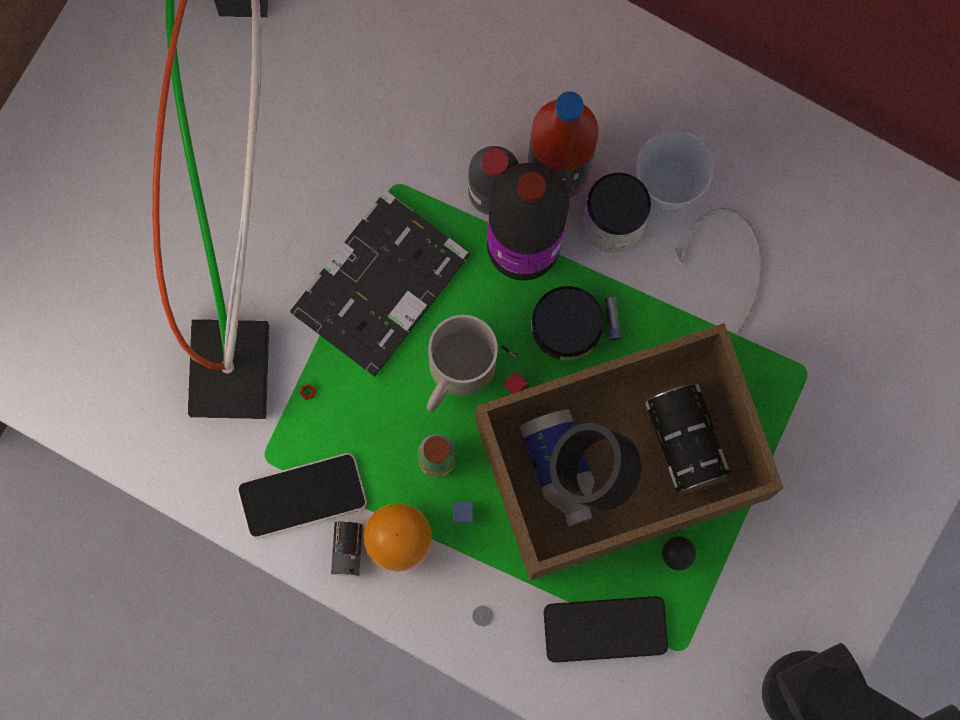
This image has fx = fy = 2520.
- So how far away from us is pixel 737,412 in this picture in m? Round it.
- Around 2.9 metres.
- What is the depth value of the battery near 612,318 in m? Round it.
- 3.0 metres, roughly.
- If I'm looking through this camera, how far away is the cup near 674,168 in m? Round it.
- 3.0 metres, roughly.
- How far does the cup near 674,168 sit from the can near 687,438 in m? Round it.
- Roughly 0.3 metres.
- What's the camera's distance to pixel 765,328 in m? Round it.
- Its depth is about 3.0 metres.
- Is pixel 280,54 in excess of 7 metres from the lens?
- no
- Which sits further from the lens, pixel 772,290 or pixel 218,550?
- Pixel 218,550, by depth.
- Find the distance between the phone near 301,495 and the camera. Use m. Round it.
- Depth: 3.0 metres.
